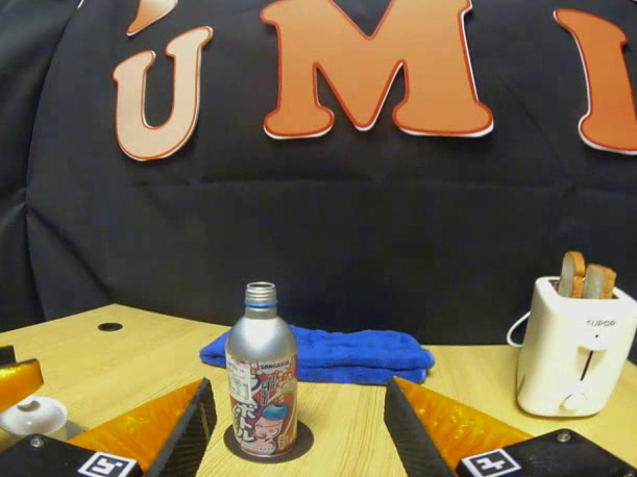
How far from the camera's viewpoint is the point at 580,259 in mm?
297

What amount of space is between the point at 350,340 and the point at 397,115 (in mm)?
382

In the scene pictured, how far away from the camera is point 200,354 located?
1.449ft

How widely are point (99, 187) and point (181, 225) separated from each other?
0.269 metres

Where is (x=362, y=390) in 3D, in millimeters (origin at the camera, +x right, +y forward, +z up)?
(60, 392, -222)

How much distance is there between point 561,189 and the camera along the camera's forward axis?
379mm

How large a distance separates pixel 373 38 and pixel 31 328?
88.6cm

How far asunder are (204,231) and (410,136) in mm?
390

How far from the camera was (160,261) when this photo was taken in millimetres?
618

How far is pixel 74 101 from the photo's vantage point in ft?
2.096

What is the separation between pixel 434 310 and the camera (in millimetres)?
498

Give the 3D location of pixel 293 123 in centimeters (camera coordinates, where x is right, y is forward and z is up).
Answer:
(-3.6, 48.5, 20.0)

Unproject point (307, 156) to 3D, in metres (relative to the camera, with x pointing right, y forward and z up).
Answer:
(-0.016, 0.495, 0.141)

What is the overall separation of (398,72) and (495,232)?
0.964 ft

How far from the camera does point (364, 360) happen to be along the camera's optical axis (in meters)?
0.420

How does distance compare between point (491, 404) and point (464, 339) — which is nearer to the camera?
point (491, 404)

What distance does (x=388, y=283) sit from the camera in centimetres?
50.6

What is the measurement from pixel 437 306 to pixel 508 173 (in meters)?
0.252

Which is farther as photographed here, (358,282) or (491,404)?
(358,282)

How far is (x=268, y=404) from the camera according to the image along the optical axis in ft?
0.776

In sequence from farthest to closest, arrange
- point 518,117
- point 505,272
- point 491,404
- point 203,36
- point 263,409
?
1. point 203,36
2. point 505,272
3. point 518,117
4. point 491,404
5. point 263,409

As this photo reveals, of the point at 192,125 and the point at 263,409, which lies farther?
the point at 192,125

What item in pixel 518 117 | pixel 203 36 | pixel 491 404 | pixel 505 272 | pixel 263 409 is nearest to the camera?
pixel 263 409
